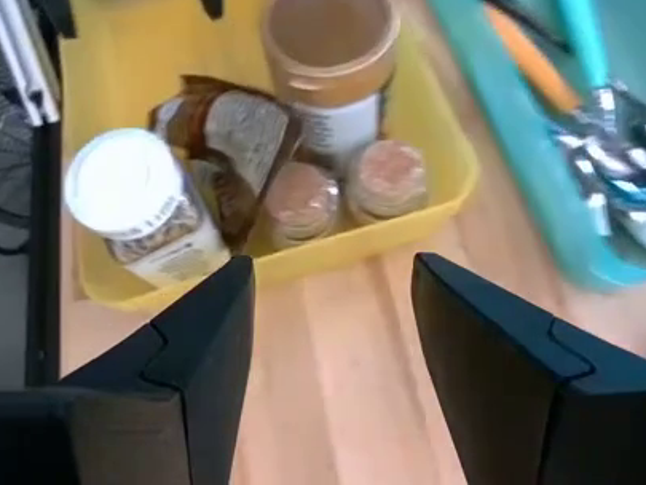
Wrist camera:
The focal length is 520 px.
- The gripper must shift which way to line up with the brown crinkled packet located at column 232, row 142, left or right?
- left
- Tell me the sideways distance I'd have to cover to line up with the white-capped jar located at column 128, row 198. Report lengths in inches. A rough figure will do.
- 3 inches left
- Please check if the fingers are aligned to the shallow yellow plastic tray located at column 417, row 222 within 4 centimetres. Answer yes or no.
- no
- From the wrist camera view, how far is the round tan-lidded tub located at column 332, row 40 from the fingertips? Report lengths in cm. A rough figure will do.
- 14 centimetres
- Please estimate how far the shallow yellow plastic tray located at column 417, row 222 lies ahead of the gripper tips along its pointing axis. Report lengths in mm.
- 126 millimetres
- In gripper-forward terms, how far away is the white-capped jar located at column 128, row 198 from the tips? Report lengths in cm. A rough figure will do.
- 9 centimetres
